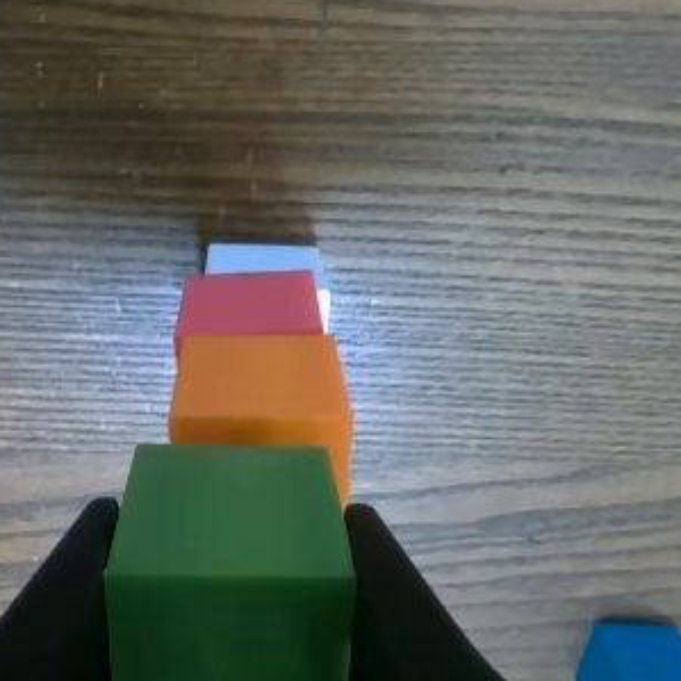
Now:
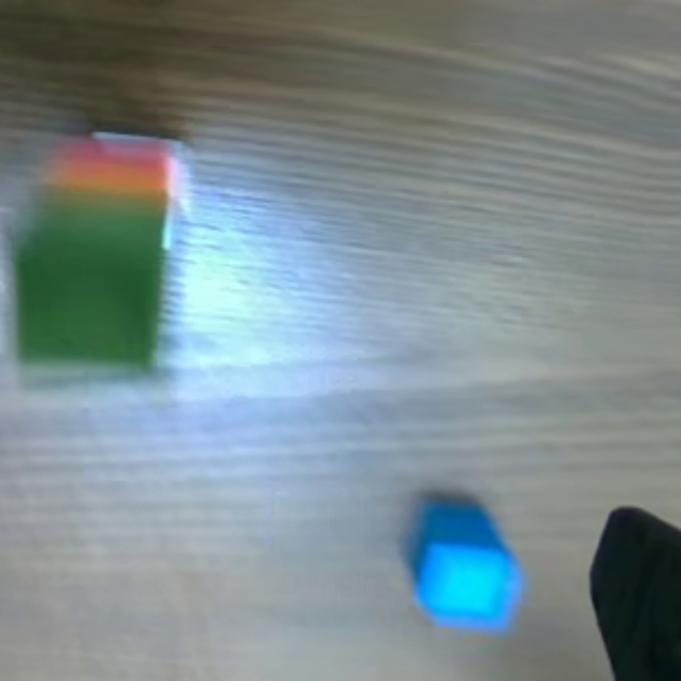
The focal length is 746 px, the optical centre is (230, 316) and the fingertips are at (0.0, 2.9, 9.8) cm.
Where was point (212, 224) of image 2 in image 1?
[354, 339]
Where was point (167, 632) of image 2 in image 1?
out of view
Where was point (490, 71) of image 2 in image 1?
out of view
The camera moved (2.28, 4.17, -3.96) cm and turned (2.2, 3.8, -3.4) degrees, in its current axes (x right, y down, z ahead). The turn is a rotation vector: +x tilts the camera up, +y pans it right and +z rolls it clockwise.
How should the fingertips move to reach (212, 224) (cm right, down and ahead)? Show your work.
In image 1: (354, 339)
Lens distortion: small
Corrected for the turn = (354, 339) rotated by (-2.2, -3.8, 3.4) degrees = (301, 373)
Shift in y = 373 - 224 = 149 px
Pixels from centre = 373 - 316 = 57 px
Depth = (focal length × move down - pixels from centre × move ahead) / shift = (746 × 4.17 - 57 × (-3.96)) / 149 = (3110.82 - (-225.72)) / 149 = 3336.54 / 149 = 22.4 cm
Right of the camera = (x - centre x) × depth / focal length = (212 - 230) × 22.4 / 746 = -0.5 cm
Down from the camera = (y - centre y) × depth / focal length = (224 - 316) × 22.4 / 746 = -2.8 cm
Offset = (right, down, depth) - fingertips = (-0.5, -2.8, 22.4) - (0.0, 2.9, 9.8) = (-0.5, -5.7, 12.6) cm
Would closing now pinch that exact spot? no
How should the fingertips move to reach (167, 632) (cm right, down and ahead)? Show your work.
In image 1: out of view, so can't triangulate
Depth by eye ≈ 28.6 cm
Right of the camera = (x - centre x) × depth / focal length = (167 - 230) × 28.6 / 746 = -2.4 cm
Down from the camera = (y - centre y) × depth / focal length = (632 - 316) × 28.6 / 746 = 12.1 cm
Offset = (right, down, depth) - fingertips = (-2.4, 12.1, 28.6) - (0.0, 2.9, 9.8) = (-2.4, 9.2, 18.8) cm
Would closing now pinch that exact spot? no
